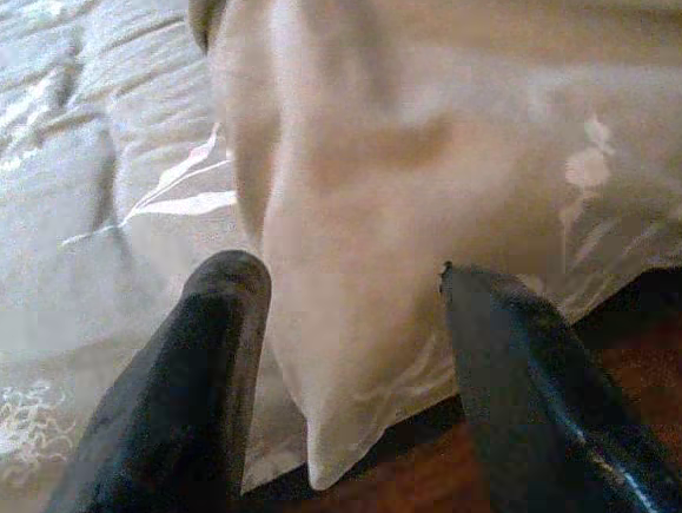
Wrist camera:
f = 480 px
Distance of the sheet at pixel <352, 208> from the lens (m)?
0.176 meters

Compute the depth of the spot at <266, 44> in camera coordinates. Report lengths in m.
0.209 meters

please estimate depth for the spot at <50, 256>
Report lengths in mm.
287 millimeters

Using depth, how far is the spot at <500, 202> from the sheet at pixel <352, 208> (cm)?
5.4 centimeters

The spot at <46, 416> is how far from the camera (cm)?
25.9 centimeters

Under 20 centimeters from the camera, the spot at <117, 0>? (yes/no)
No

